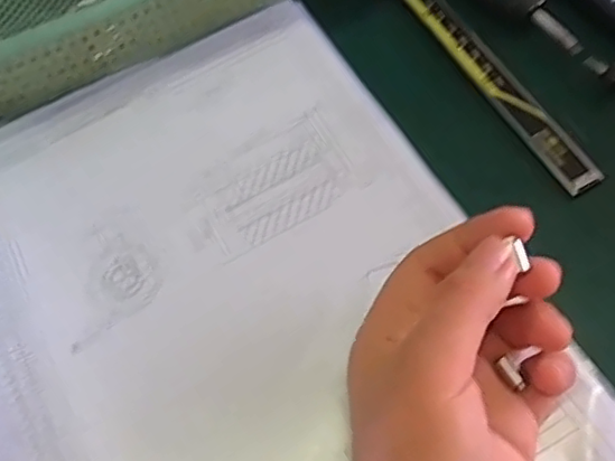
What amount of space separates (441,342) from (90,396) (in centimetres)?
14.6

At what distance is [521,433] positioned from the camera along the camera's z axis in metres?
0.234

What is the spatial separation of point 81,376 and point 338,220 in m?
0.125

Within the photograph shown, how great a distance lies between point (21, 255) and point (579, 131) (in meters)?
0.282

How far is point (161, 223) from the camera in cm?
29.7

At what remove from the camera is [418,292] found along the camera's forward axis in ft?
0.768

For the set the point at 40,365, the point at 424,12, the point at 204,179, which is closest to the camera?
the point at 40,365

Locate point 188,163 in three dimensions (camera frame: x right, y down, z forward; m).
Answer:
(-0.055, -0.031, 0.309)

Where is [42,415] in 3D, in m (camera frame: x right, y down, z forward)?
(-0.104, 0.073, 0.261)

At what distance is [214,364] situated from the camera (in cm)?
26.9

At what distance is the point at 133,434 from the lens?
260mm

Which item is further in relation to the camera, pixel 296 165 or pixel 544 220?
pixel 544 220

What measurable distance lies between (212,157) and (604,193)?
0.657ft

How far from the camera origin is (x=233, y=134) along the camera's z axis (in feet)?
1.030

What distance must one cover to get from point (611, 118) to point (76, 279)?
0.888 feet

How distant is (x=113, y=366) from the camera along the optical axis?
271mm

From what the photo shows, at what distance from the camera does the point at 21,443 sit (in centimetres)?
25.6

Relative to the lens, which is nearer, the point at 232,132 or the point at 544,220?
the point at 232,132

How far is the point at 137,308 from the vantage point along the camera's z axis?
0.923ft

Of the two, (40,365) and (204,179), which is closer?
(40,365)

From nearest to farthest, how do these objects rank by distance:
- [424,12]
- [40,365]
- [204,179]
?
1. [40,365]
2. [204,179]
3. [424,12]

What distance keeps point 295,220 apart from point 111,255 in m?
0.083

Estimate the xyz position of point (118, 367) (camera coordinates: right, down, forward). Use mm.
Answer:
(-77, 56, 271)
